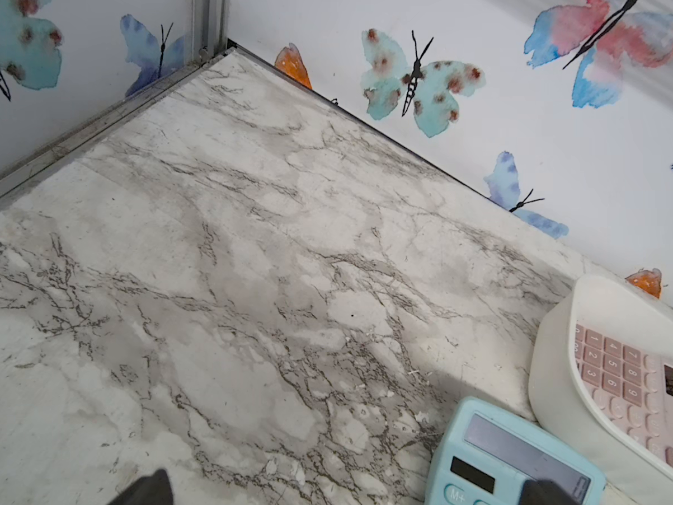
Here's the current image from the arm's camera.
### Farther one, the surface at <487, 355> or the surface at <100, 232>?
The surface at <487, 355>, by depth.

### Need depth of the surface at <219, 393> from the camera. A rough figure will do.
Roughly 25 centimeters.

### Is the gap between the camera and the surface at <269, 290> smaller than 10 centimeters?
no

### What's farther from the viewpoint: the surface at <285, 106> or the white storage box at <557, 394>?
The surface at <285, 106>, it's more distant.

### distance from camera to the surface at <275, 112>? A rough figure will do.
It's 45 centimeters away.

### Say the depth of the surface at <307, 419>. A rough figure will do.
Depth: 26 centimeters.

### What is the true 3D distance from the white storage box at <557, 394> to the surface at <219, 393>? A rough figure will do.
I get 25 centimeters.

